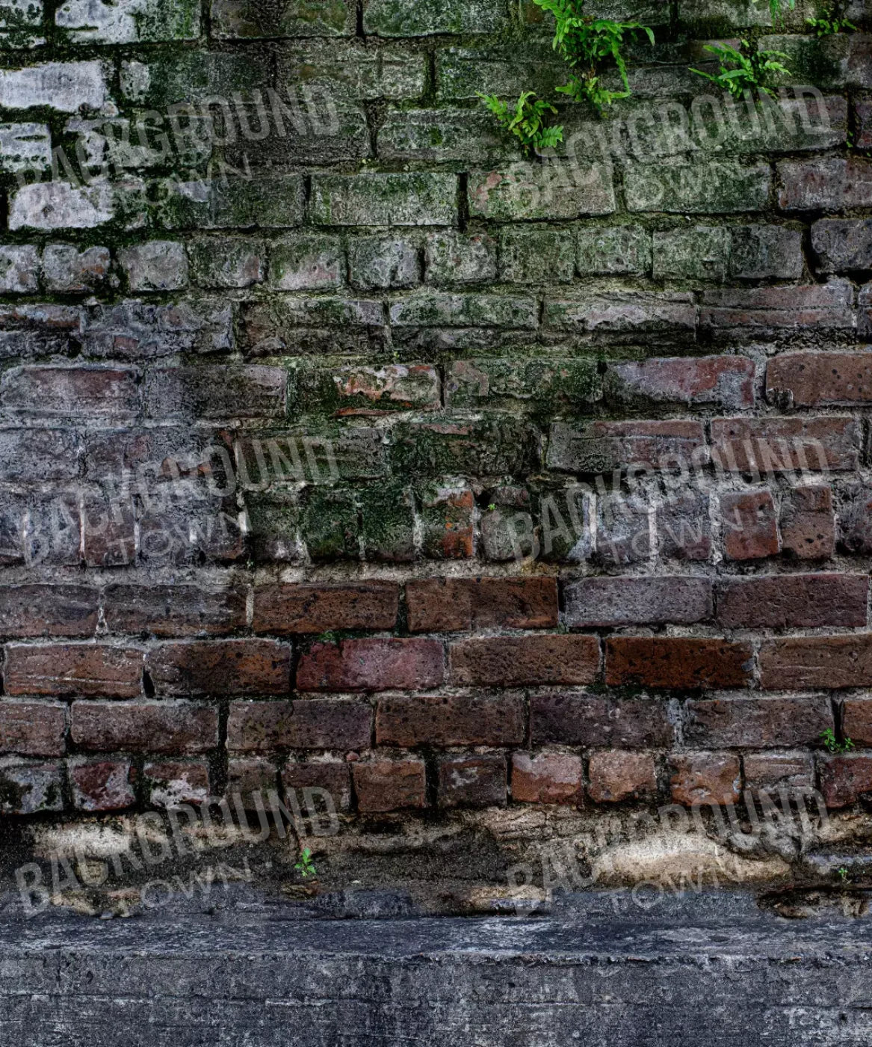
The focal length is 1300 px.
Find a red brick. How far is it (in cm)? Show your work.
Pixel: (625, 446)
Opposite edges: (548, 448), (704, 442)
Span in pixels = sqrt((704 - 548)^2 + (448 - 442)^2) = 156 px
Real span ≈ 22.0 cm
Depth = focal length * real span / span in pixels = 1300 * 22.0 / 156 = 183.3 cm
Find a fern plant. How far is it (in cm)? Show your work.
Pixel: (743, 68)
Opposite edges: (691, 67), (790, 70)
Span in pixels = sqrt((790 - 691)^2 + (70 - 67)^2) = 99 px
Real span ≈ 13.7 cm
Depth = focal length * real span / span in pixels = 1300 * 13.7 / 99 = 179.9 cm
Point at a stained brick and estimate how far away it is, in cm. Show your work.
Pixel: (677, 662)
Opposite edges: (605, 659), (749, 665)
Span in pixels = sqrt((749 - 605)^2 + (665 - 659)^2) = 144 px
Real span ≈ 20.1 cm
Depth = focal length * real span / span in pixels = 1300 * 20.1 / 144 = 181.5 cm
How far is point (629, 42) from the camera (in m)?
1.82
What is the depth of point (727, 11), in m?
1.81
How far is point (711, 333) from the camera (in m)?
1.83
